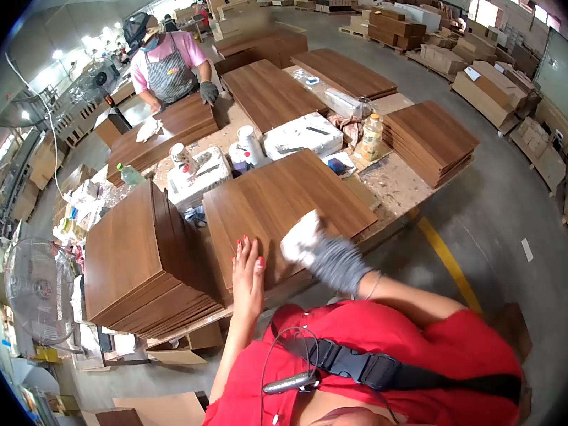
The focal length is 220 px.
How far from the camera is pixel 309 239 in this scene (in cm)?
45.7

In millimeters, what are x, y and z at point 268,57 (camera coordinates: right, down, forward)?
(-184, -1622, 1846)

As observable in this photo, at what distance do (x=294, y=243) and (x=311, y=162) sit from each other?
26.4 cm

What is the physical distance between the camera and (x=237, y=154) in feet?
3.03

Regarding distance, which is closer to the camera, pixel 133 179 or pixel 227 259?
pixel 227 259

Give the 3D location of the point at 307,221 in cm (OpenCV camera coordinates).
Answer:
(5.1, 1.8, 47.5)

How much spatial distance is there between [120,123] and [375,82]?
2.42 meters

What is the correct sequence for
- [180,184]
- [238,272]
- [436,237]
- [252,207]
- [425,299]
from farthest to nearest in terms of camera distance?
[436,237] → [180,184] → [252,207] → [238,272] → [425,299]

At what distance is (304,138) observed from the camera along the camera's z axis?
31.93 inches

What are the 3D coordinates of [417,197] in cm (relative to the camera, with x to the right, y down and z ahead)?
(50.3, -6.1, 71.4)

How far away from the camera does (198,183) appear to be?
0.80 meters

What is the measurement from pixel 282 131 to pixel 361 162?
0.35 meters

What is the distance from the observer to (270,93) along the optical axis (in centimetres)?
101.6

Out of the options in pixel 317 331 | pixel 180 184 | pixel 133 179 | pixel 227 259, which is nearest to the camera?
pixel 317 331

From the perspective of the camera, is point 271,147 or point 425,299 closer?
point 425,299

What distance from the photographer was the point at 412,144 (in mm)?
696

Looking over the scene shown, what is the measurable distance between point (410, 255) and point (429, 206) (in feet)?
1.65

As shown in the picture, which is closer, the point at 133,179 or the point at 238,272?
the point at 238,272

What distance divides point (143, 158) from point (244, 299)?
1.01 m

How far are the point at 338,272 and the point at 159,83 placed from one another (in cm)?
146.3

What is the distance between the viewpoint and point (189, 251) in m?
0.63

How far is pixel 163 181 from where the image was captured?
3.313 feet

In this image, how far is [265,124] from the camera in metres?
0.92
